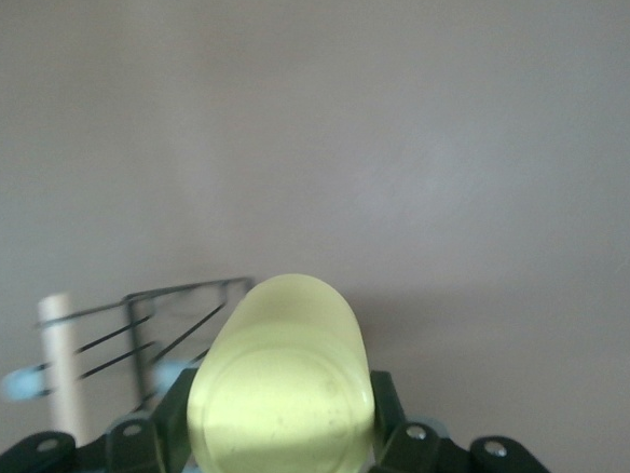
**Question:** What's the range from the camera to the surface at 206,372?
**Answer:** 12.5 centimeters

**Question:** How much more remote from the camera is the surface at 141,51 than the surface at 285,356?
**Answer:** 30.1 centimeters

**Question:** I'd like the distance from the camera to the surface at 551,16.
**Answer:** 35.6 centimeters

